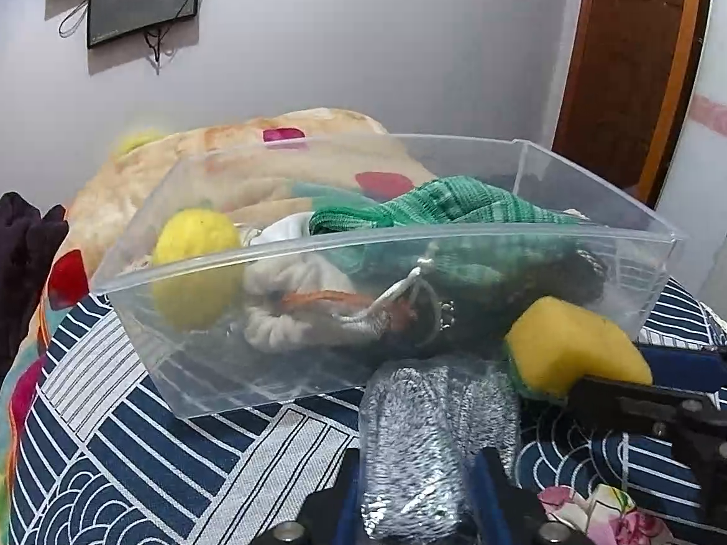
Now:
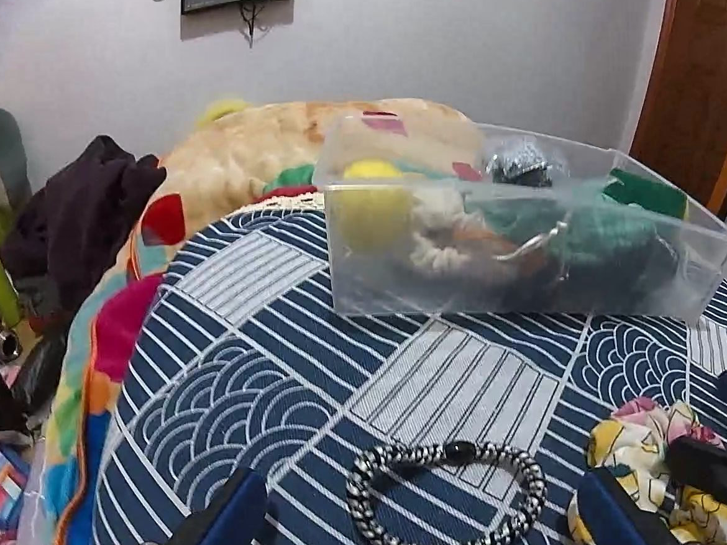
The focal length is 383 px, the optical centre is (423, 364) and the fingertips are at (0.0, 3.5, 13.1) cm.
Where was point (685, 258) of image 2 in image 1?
[613, 271]
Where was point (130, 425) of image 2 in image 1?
out of view
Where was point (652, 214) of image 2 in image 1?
[555, 227]
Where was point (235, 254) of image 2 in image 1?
[92, 342]
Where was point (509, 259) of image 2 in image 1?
[360, 319]
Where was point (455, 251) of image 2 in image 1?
[291, 320]
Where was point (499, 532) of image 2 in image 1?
out of view
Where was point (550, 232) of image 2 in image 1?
[410, 274]
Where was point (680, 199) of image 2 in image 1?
[605, 193]
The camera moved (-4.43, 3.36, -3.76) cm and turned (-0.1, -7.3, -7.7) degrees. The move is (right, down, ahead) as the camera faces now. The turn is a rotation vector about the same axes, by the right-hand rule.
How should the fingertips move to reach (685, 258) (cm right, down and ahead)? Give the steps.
Same point in image 1: (613, 271)
Lens distortion: too large to triangulate
Estimated depth: about 18.2 cm
Right of the camera: about 15.5 cm
Down from the camera: about -6.2 cm
Offset = (right, down, depth) - fingertips = (15.5, -6.2, 18.2) - (0.0, 3.5, 13.1) = (15.5, -9.7, 5.1) cm
Between the fingers? no
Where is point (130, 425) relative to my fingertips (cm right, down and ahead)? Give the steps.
Same point in image 1: out of view, so can't triangulate
Estimated depth: about 13.0 cm
Right of the camera: about -12.9 cm
Down from the camera: about 2.7 cm
Offset = (right, down, depth) - fingertips = (-12.9, 2.7, 13.0) - (0.0, 3.5, 13.1) = (-12.9, -0.8, -0.1) cm
Between the fingers? no
